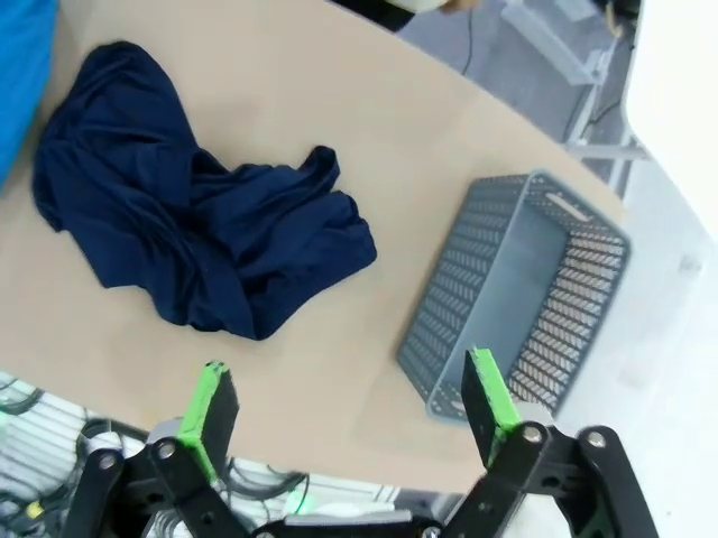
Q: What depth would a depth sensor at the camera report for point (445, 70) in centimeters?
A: 47.4 cm
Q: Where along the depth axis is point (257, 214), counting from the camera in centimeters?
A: 40.6 cm
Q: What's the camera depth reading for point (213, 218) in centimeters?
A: 39.9 cm
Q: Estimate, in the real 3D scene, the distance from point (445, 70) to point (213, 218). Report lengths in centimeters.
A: 34.1 cm
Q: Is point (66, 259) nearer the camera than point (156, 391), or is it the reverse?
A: Point (66, 259)
